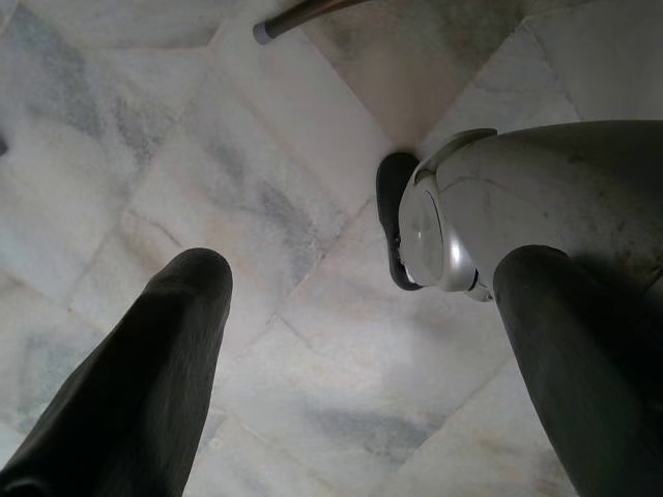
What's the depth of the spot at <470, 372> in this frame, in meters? It's roughly 0.651 meters from the lens.
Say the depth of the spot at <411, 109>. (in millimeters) Around 575 millimeters.
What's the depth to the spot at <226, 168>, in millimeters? Roughly 604 millimeters.
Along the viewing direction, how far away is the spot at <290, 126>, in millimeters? Roughly 587 millimeters from the viewpoint.
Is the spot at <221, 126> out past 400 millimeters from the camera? Yes
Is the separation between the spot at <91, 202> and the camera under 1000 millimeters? Yes
